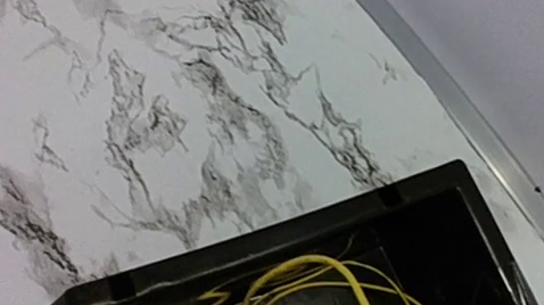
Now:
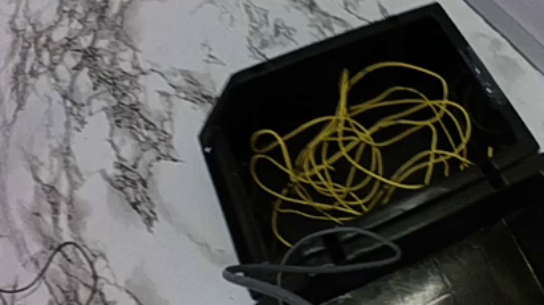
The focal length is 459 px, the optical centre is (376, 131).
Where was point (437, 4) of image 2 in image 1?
[459, 162]
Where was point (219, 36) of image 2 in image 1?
[63, 112]
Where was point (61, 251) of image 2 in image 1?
out of view
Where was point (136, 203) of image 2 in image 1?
out of view
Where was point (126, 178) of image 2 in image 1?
out of view
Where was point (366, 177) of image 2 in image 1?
out of view
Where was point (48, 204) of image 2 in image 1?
out of view
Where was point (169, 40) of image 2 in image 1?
out of view
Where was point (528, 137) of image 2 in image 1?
out of view
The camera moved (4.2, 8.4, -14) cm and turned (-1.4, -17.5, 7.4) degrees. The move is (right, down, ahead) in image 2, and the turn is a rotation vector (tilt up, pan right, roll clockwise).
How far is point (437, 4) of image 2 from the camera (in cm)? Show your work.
In image 1: (459, 162)
Lens distortion: small
Corrected for the turn = (459, 162) rotated by (1.4, 17.5, -7.4) degrees = (620, 132)
Shift in x = 620 − 437 = 183 px
Pixels from centre = 620 − 376 = 244 px
Depth = (focal length × move right − pixels from centre × move ahead) ÷ shift = (459 × 4.2 − 244 × (-14)) ÷ 183 = (1927.8 − (-3416)) ÷ 183 = 5343.8 ÷ 183 = 29.2 cm
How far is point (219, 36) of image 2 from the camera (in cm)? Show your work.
In image 1: (63, 112)
Lens distortion: too large to triangulate
Depth by eye ≈ 37.9 cm
